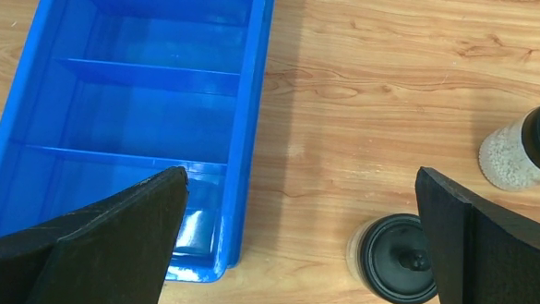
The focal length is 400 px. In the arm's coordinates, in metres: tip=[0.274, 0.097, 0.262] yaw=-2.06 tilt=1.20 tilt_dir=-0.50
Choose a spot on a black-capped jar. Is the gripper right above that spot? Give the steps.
Black-capped jar: at (400, 260)
Spot straight below the gripper: (306, 229)
Gap right in the picture: about 0.065 m
Gap up in the picture: about -0.029 m
Picture right, in the arm's axes = (cos(yaw), sin(yaw)) = (cos(-2.06), sin(-2.06)) = (-0.470, -0.883)
Picture up, in the arm's axes = (-sin(yaw), cos(yaw)) = (0.883, -0.470)
Move = gap right * picture right + gap up * picture up = 0.065 * (-0.470, -0.883) + (-0.029) * (0.883, -0.470) = (-0.056, -0.044) m
Goal = tip + move = (0.274, 0.097) + (-0.056, -0.044) = (0.218, 0.053) m
Length of the move = sqrt((-0.056)^2 + (-0.044)^2) = 0.071 m
Lined up (within 0.02 m)? 0.071 >= 0.02, so no
